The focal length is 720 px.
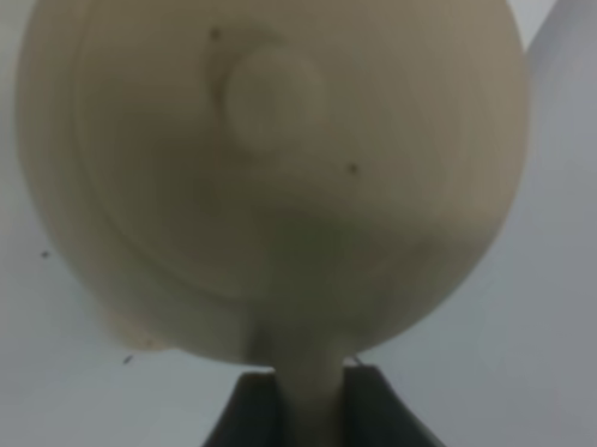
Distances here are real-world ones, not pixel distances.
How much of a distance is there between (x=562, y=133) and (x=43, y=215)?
0.37 m

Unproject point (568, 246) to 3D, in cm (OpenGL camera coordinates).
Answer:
(17.8, -1.5, -48.7)

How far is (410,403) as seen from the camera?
553 mm

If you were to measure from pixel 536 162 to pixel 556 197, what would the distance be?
0.090 ft

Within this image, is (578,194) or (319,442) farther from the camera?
(578,194)

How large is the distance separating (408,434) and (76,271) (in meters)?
0.20

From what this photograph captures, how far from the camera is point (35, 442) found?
0.33 metres

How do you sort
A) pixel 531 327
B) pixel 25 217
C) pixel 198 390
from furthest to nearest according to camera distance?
pixel 531 327
pixel 198 390
pixel 25 217

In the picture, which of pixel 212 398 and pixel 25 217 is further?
pixel 212 398

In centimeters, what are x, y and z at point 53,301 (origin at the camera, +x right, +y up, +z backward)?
(-9.4, -3.0, -27.5)

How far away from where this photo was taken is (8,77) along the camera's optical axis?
0.669 feet

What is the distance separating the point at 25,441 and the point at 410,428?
10.82 inches

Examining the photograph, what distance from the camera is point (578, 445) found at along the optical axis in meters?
0.48

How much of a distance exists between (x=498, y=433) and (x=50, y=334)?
13.44 inches

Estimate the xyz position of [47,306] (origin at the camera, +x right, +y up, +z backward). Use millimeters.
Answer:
(-96, -32, -275)

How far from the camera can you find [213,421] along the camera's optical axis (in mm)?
446

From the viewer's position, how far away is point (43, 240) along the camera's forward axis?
251 mm

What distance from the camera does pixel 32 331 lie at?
27.9cm

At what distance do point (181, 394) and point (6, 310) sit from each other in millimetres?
153

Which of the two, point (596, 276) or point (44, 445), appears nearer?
point (44, 445)

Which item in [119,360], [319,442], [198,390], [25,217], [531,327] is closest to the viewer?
[319,442]

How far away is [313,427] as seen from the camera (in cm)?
10.1

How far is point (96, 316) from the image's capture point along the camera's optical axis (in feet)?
0.98
